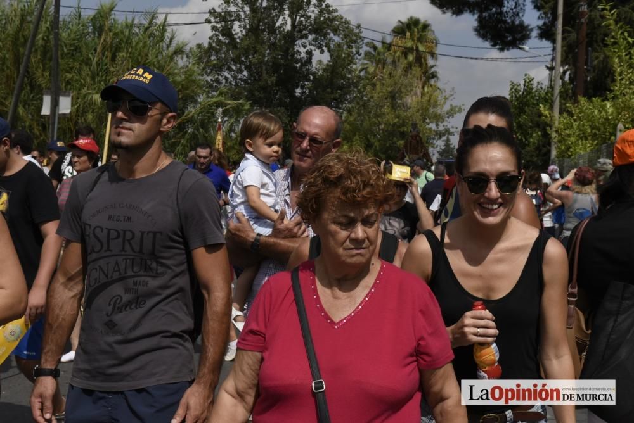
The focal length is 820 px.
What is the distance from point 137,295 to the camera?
323 centimetres

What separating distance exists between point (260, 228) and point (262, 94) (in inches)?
1649

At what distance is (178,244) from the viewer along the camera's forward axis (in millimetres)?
3287

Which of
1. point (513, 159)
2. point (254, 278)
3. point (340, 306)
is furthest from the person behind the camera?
point (254, 278)

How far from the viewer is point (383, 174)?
2.74 m

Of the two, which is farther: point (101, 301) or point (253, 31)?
point (253, 31)

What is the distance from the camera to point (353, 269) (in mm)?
2623

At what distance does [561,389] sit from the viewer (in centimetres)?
306

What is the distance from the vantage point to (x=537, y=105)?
3381 cm

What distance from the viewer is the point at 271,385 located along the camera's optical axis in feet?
8.18

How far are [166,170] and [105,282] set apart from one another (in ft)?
1.71

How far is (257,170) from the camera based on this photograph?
192 inches

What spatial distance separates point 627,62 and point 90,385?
57.4ft

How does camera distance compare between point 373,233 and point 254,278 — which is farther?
point 254,278

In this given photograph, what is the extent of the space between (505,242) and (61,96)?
13.9 m

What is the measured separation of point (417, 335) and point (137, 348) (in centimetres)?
122

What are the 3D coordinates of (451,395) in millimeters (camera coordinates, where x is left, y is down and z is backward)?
(-429, 586, -2602)

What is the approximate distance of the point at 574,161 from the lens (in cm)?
2159

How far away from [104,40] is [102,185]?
2496 centimetres

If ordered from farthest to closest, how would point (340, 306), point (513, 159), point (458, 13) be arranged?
point (458, 13) > point (513, 159) > point (340, 306)

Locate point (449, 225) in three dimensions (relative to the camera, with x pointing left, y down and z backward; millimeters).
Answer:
(-523, 56, -3223)

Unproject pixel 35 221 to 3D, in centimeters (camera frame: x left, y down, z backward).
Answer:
(171, 6, -497)

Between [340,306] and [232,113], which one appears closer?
[340,306]
